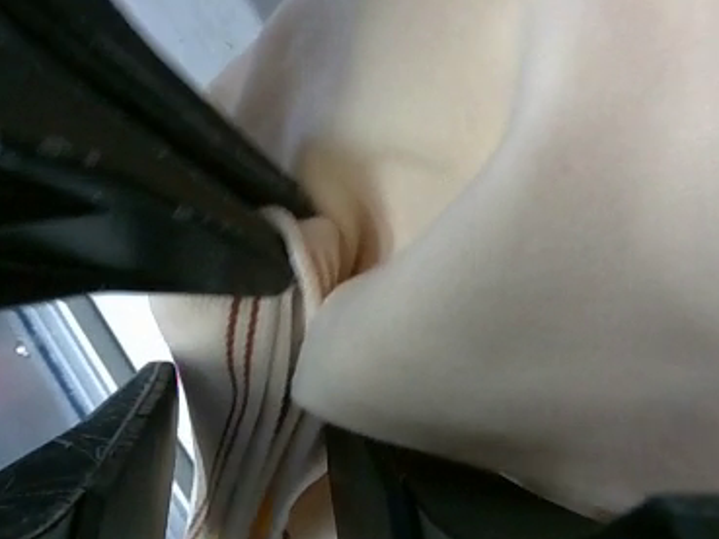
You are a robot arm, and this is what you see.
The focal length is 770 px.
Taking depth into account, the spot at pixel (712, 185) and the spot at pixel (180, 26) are 10 centimeters apart.
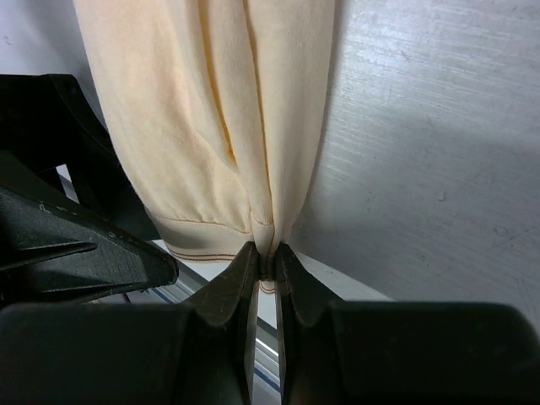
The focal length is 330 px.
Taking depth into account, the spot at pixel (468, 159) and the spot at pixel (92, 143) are 18 centimeters apart.
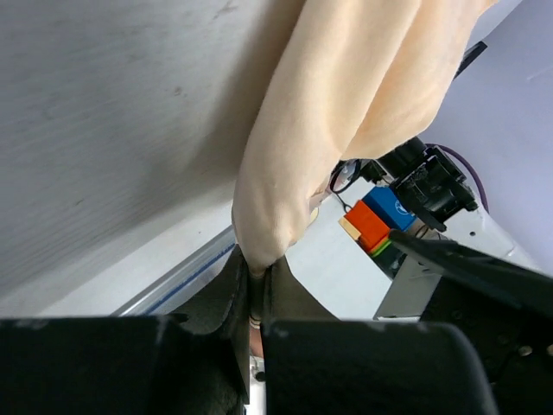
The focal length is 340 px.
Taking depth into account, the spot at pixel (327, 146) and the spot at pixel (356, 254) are 290 centimeters apart.
